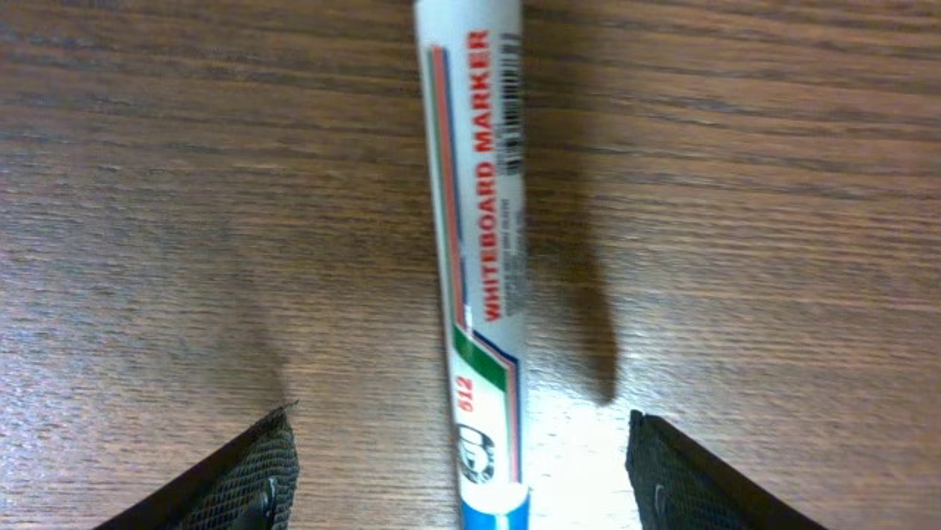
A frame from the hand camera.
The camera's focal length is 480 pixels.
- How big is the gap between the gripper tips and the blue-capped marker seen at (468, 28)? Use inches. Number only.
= 2.9
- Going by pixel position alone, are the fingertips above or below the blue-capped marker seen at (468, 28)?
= below
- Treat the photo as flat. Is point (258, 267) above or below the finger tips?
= above
